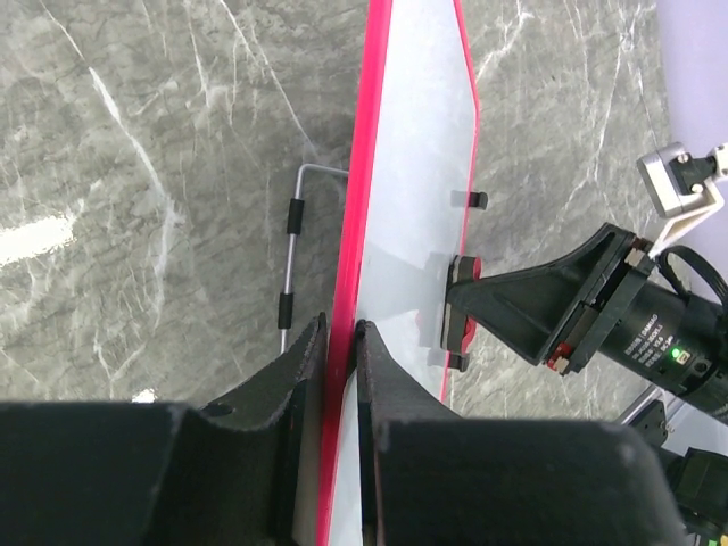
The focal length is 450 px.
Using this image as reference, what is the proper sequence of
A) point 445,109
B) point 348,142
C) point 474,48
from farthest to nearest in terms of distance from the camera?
1. point 474,48
2. point 348,142
3. point 445,109

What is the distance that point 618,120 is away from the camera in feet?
1.75

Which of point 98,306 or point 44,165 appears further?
point 98,306

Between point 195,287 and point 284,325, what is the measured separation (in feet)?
0.23

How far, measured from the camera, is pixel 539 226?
1.564 feet

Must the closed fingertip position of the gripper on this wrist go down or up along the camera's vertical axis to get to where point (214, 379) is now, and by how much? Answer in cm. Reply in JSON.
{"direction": "down", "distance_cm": 5.6}

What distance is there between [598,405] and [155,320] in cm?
53.6

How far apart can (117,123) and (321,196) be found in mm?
144

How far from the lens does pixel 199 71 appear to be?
11.54 inches

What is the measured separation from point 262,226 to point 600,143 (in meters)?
0.42

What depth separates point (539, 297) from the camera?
29.6 centimetres

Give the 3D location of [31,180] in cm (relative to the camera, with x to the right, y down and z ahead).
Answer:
(-19.1, -5.5, 25.4)

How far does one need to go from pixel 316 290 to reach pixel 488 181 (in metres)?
0.21

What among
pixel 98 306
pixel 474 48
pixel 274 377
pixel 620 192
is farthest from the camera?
pixel 620 192

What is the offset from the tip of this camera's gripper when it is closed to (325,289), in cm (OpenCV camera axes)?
(-2.3, -0.7, 20.6)

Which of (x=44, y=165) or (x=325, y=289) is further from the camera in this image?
(x=325, y=289)

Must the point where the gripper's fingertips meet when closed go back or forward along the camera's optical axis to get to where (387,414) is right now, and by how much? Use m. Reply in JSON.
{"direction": "back", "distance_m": 0.075}

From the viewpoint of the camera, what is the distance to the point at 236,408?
0.08 meters

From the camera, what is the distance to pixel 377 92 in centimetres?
13.2

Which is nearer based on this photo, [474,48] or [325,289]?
[325,289]

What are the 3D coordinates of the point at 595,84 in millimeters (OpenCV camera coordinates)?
(267, -219, 505)

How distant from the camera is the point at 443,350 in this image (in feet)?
1.17

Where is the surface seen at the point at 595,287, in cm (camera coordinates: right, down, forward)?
(14.1, 0.7, 26.7)

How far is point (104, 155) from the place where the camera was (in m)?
0.27

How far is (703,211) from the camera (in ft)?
0.83

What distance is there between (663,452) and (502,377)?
0.941ft

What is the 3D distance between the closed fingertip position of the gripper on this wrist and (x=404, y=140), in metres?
0.07
